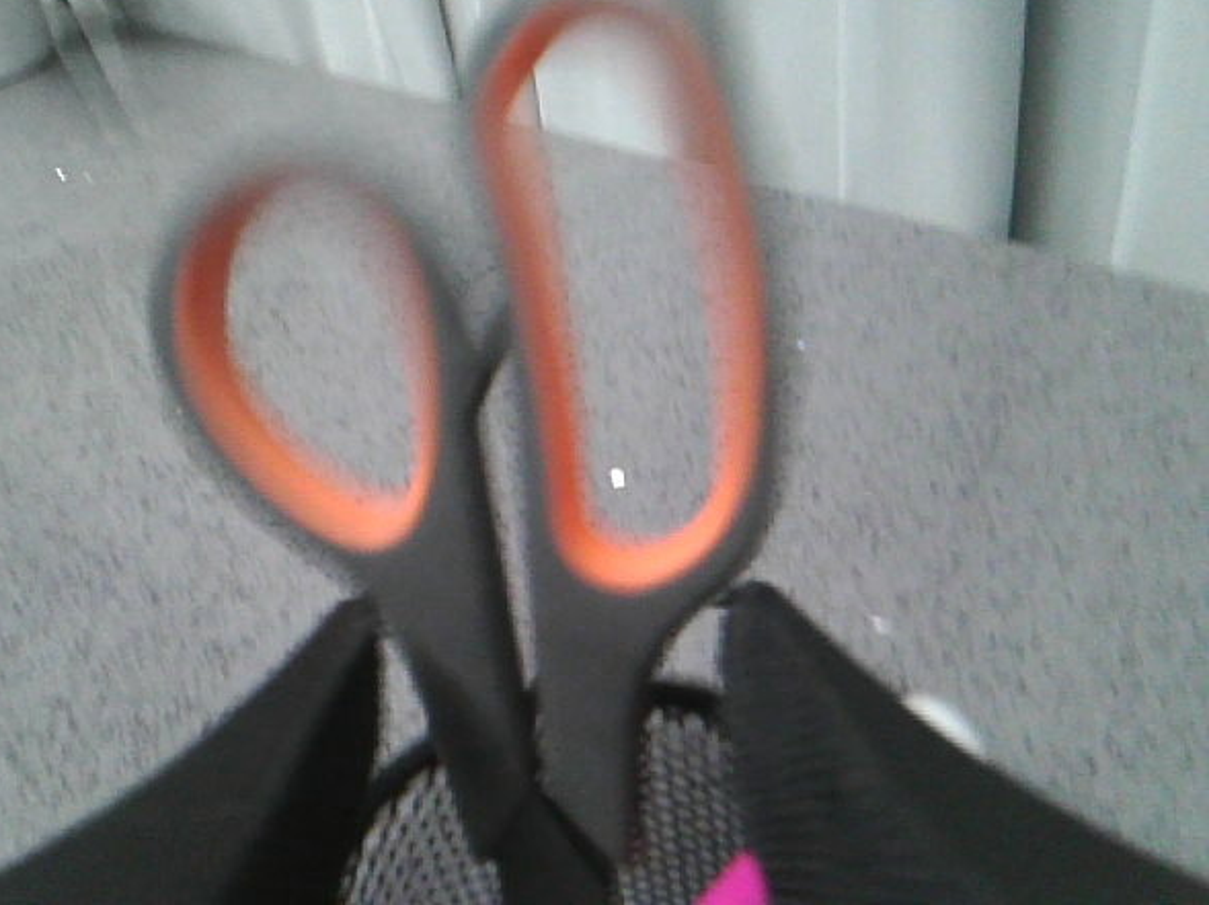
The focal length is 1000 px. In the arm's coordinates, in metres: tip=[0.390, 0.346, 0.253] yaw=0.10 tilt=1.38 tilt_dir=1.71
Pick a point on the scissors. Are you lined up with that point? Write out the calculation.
Scissors: at (544, 803)
Where the gripper would land if it went straight down: (624, 892)
Gap right in the image: about -0.009 m
Gap up in the image: about 0.008 m
Image right, in the arm's axes = (cos(yaw), sin(yaw)) = (cos(0.10), sin(0.10)) = (0.995, 0.100)
Image up, in the arm's axes = (-sin(yaw), cos(yaw)) = (-0.100, 0.995)
Move = gap right * image right + gap up * image up = -0.009 * (0.995, 0.100) + 0.008 * (-0.100, 0.995) = (-0.010, 0.007) m
New position = tip + move = (0.390, 0.346) + (-0.010, 0.007) = (0.380, 0.353) m
Length of the move = sqrt((-0.010)^2 + 0.007^2) = 0.012 m
Lined up (within 0.02 m)? 0.012 < 0.02, so yes
